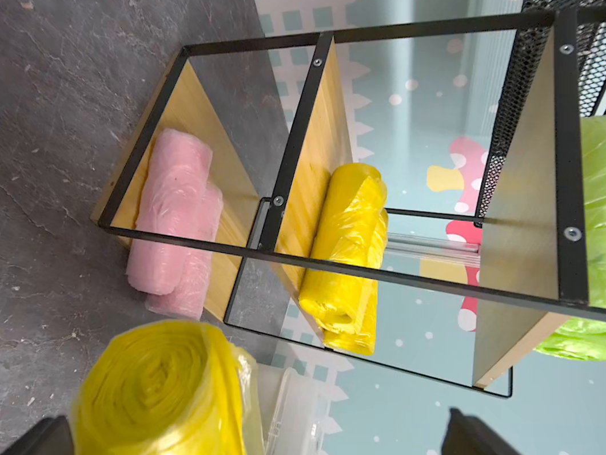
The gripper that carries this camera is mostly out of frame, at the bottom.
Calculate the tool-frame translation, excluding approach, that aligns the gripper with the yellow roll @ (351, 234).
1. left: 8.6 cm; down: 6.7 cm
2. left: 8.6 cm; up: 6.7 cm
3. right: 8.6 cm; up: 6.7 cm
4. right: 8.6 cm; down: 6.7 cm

4. right: 8.6 cm; down: 6.7 cm

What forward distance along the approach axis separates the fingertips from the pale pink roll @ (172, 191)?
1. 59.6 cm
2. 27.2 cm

2. 27.2 cm

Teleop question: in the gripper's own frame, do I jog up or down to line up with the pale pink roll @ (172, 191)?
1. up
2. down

2. down

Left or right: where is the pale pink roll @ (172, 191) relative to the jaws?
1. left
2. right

1. left

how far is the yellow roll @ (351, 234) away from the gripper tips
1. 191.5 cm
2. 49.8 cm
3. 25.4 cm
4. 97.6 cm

3. 25.4 cm

